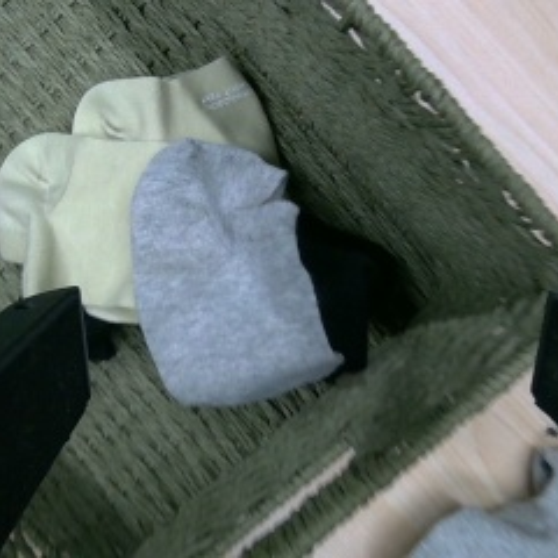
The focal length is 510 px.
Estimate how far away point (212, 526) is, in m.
0.216
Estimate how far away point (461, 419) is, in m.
0.145
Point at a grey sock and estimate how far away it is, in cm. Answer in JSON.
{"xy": [229, 308], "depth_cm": 20.5}
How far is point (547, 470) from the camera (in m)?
0.264
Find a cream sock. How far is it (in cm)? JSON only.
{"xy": [201, 103], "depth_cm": 24.4}
